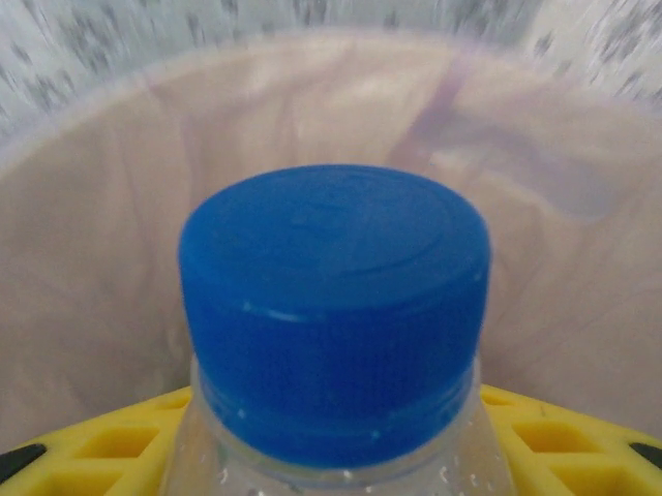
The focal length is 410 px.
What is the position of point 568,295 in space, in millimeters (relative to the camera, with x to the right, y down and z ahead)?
(115, 23, 195)

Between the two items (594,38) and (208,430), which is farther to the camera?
(594,38)

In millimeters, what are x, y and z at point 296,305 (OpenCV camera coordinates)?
(-4, 7, 47)

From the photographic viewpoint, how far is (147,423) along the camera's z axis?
7.1 cm

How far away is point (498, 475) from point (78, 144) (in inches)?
5.27

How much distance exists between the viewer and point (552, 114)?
14.4 centimetres

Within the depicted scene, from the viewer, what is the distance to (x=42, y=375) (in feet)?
0.465

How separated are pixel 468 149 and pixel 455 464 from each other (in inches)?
5.33

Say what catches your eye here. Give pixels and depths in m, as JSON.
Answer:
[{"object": "blue-capped bottle", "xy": [331, 311], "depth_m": 0.047}]

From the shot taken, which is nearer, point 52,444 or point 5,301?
point 52,444

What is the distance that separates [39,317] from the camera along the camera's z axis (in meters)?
0.133

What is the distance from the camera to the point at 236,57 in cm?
13.2

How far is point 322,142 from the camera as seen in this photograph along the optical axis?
0.175 meters

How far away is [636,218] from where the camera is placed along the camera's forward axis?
151 millimetres

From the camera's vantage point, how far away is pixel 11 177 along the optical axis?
10.9 centimetres

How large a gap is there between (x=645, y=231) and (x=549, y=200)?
0.118 ft

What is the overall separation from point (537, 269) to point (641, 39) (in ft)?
0.740

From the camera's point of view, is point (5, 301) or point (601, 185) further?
point (601, 185)
